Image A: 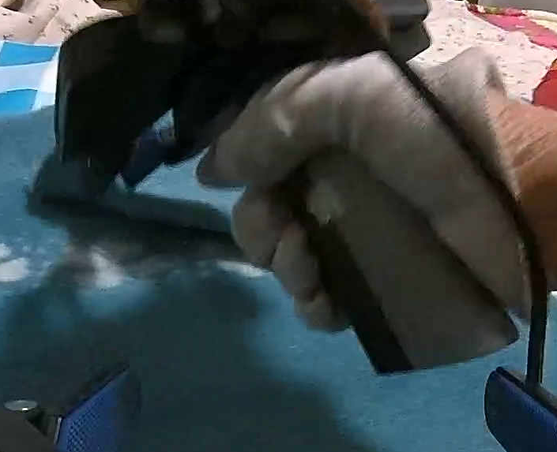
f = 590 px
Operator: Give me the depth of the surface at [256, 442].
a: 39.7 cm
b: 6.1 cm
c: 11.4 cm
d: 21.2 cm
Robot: d
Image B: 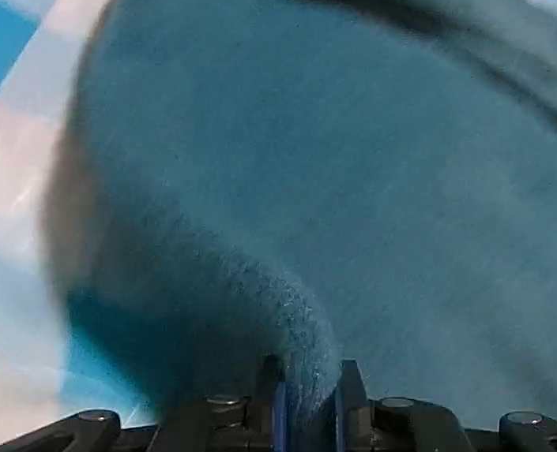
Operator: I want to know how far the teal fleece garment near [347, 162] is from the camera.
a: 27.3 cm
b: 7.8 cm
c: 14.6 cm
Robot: a
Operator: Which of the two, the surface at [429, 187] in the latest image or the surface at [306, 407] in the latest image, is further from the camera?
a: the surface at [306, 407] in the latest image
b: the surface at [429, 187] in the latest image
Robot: b
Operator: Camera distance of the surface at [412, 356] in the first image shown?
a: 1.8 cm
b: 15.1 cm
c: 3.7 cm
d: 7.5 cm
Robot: b
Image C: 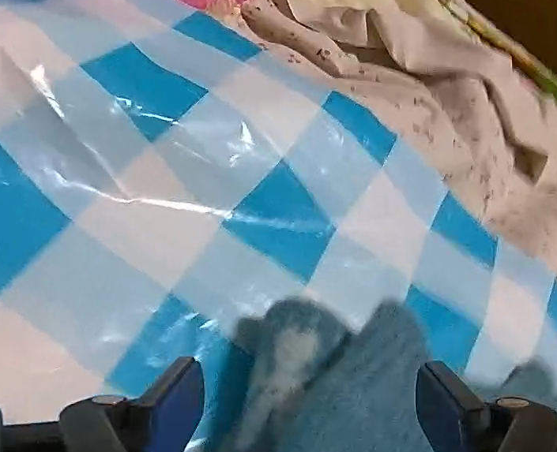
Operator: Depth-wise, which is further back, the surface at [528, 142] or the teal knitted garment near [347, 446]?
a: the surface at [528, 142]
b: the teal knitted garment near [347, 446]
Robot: a
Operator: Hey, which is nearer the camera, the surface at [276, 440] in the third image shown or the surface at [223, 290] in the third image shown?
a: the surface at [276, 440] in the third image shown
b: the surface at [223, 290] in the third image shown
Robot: a
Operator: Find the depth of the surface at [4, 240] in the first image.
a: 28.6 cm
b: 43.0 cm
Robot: a
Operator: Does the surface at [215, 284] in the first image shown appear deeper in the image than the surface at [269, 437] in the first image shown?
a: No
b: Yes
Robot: b
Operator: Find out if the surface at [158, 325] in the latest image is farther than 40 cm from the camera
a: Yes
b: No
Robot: b
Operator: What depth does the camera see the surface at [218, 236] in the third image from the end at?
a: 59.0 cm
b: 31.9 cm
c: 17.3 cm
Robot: b
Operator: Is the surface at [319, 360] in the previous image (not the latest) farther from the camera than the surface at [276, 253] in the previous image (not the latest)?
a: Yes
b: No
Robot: b
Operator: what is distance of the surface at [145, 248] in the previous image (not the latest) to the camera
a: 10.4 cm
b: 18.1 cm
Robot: b
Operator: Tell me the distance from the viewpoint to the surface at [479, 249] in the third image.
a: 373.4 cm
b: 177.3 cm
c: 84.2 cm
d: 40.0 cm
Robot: d
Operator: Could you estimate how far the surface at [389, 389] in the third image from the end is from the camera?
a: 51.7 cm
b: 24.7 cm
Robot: b
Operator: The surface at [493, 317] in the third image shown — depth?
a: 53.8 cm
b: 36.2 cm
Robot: b
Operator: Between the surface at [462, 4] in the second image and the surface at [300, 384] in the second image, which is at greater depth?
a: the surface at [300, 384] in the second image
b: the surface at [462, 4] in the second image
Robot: b
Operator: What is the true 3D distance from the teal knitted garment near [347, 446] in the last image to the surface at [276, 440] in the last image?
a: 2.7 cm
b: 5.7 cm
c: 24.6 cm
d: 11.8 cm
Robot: a
